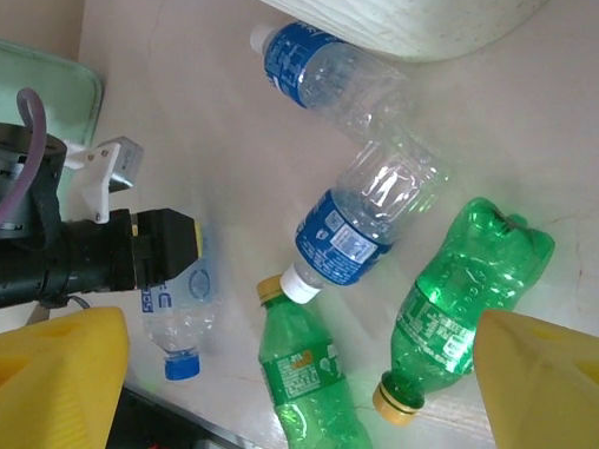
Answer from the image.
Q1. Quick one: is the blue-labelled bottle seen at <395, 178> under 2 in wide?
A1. No.

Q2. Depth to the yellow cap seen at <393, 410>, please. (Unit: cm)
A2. Approximately 31 cm.

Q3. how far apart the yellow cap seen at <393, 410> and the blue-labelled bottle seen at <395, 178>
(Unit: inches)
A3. Close to 6 in.

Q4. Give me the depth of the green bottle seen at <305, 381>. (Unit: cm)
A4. 34 cm, roughly.

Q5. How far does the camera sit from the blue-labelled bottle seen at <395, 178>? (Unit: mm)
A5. Maybe 306 mm.

